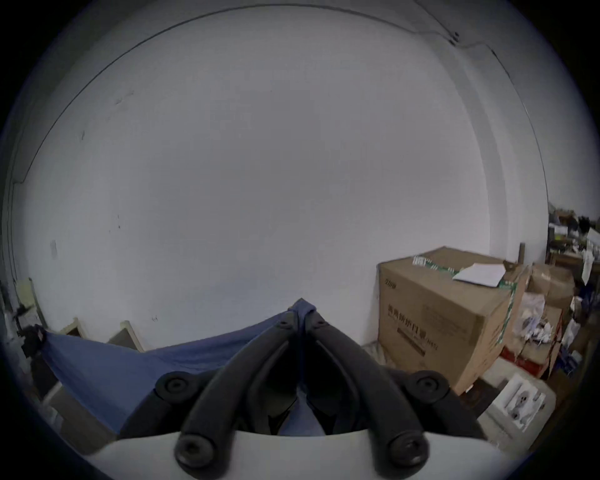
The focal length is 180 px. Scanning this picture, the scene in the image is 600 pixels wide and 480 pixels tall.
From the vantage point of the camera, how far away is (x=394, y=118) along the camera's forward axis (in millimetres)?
741

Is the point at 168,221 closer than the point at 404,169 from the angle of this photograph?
Yes

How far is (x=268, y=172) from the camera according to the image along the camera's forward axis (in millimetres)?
705

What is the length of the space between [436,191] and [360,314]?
0.840 meters

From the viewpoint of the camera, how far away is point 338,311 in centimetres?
82.1

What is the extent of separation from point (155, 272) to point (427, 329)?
119.4 cm

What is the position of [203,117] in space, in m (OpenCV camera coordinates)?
(-0.456, -0.582, 0.632)

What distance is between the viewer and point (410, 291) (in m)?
0.587

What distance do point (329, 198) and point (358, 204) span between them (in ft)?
0.470

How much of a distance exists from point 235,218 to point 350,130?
67.3 cm

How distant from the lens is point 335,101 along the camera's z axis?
696 mm

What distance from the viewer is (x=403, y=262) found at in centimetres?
78.4

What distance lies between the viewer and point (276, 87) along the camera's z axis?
25.82 inches

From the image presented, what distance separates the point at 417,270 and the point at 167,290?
3.810 feet

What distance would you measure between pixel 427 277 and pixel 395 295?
0.173 metres

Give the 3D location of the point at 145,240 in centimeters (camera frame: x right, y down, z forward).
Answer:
(-75.7, 0.1, 65.3)

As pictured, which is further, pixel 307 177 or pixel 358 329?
pixel 358 329

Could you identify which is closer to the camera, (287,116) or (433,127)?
(287,116)

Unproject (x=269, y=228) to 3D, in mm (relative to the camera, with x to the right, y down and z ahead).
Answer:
(-127, -49, 733)

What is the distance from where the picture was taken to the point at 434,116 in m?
0.773

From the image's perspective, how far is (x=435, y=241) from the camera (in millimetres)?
862
